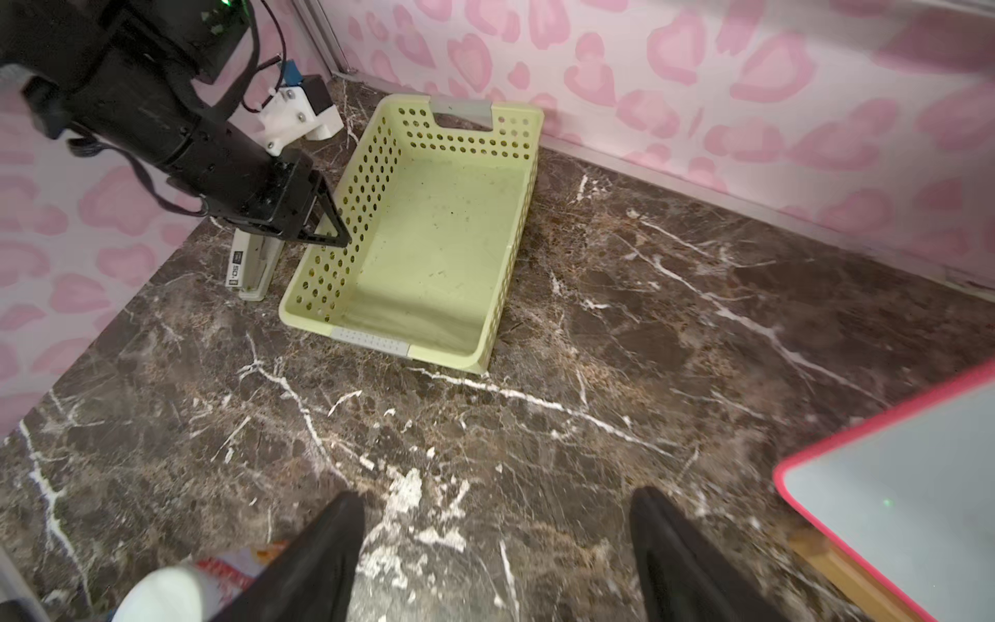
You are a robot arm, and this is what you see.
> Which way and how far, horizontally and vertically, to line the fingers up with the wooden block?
Right by 24.9 cm, down by 17.1 cm.
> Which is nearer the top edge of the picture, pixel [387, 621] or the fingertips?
The fingertips.
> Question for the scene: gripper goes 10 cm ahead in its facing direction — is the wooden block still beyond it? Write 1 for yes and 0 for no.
0
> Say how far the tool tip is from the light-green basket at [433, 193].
44.3 cm.
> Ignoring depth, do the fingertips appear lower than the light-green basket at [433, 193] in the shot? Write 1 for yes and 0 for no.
1.
